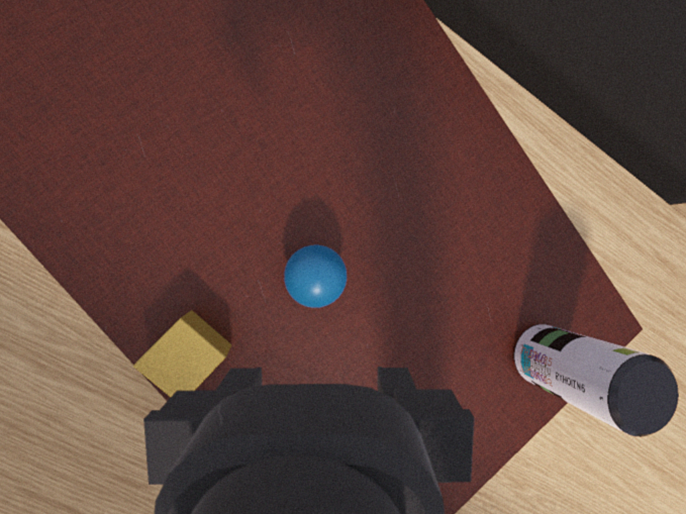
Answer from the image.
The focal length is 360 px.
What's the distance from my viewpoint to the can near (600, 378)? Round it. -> Estimated at 29 cm.
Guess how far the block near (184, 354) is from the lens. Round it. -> Roughly 30 cm.
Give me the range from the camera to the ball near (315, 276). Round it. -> The camera is 30 cm from the ball near (315, 276).
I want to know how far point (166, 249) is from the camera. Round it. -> 33 cm from the camera.
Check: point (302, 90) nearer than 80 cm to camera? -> yes
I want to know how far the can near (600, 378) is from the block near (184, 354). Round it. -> Close to 34 cm.
